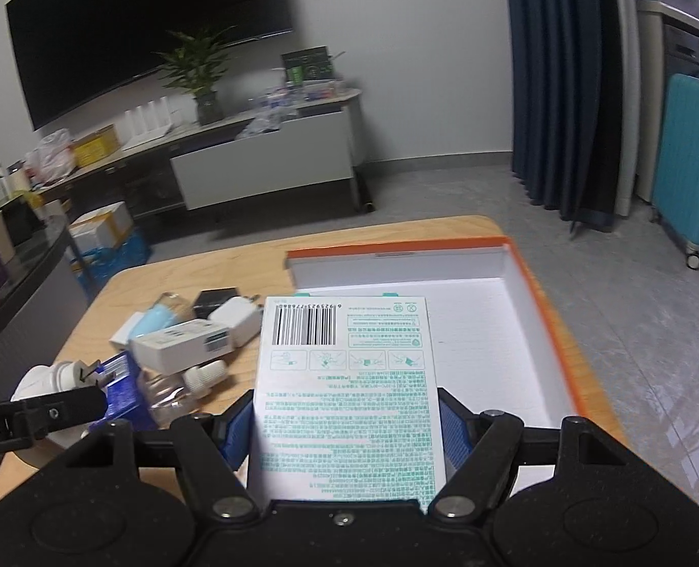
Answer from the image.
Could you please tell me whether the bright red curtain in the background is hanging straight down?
The curtain does hang down, but it is dark blue rather than bright red.

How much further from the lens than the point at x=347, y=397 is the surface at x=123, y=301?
0.343 metres

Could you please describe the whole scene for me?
A gripper is holding a white box with green printing above a wooden table in a room with a grey tiled floor. On the table are an open white tray with an orange rim and, to the left, a cluster of small bottles and boxes. Behind it are a cluttered cabinet with a potted plant, a large dark screen on the wall and a dark curtain.

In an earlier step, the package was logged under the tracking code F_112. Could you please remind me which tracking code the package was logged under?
The package was logged under the tracking code F_112.

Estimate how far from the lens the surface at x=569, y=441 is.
0.072 metres

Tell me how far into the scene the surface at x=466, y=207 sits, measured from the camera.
1.384 metres

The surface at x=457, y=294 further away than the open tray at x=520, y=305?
yes

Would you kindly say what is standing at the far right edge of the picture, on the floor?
A teal suitcase on wheels

